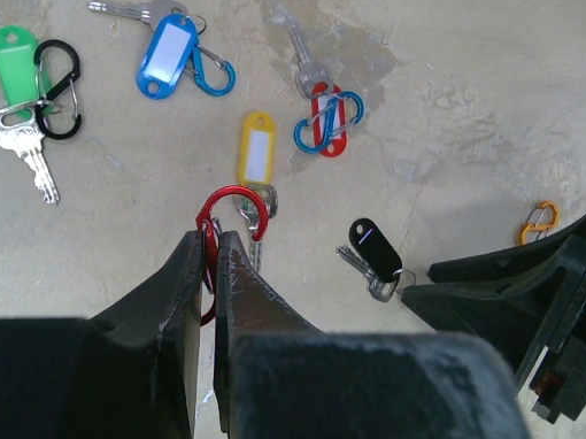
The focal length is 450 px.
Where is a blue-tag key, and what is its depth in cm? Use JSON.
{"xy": [175, 39], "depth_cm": 24.4}
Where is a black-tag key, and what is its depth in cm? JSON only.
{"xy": [368, 240], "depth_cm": 29.3}
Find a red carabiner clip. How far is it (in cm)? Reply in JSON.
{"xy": [205, 226], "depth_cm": 14.7}
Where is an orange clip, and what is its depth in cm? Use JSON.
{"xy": [534, 226], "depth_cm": 34.6}
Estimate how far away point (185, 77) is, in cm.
25.7
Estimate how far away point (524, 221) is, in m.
0.350
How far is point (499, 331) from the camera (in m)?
0.237
